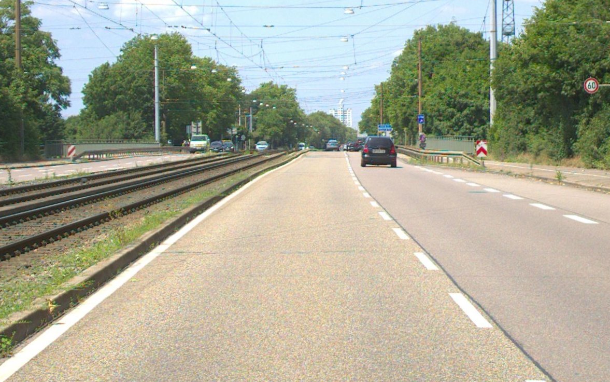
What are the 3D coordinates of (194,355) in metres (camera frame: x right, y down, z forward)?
(-0.75, 1.11, 12.11)

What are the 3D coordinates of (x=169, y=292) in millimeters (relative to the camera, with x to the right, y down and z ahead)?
(-1294, 969, 17053)

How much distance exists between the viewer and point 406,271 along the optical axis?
19.7 m

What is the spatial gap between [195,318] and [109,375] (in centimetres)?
340

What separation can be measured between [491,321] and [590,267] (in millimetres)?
6207

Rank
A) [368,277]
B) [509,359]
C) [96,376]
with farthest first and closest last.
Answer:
[368,277], [509,359], [96,376]

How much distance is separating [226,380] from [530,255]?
39.3 ft

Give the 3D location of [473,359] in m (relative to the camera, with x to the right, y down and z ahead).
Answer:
(1.15, 1.14, 12.12)

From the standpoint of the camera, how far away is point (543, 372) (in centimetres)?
1146

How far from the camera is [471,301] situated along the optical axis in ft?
52.8

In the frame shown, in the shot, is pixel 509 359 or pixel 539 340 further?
pixel 539 340

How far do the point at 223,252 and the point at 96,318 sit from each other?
7.87m

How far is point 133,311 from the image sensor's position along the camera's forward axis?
50.2ft

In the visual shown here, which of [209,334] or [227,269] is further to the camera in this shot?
[227,269]

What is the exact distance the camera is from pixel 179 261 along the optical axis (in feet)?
68.6

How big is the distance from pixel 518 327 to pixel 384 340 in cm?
147

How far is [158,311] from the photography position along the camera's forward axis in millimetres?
15257

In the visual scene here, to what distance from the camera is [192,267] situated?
20.1 meters

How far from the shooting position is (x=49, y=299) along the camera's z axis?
584 inches

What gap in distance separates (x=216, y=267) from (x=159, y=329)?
6.26 metres

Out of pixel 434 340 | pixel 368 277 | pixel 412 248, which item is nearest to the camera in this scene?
pixel 434 340

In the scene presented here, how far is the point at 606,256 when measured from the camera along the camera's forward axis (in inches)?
878

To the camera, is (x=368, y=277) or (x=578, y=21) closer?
(x=368, y=277)
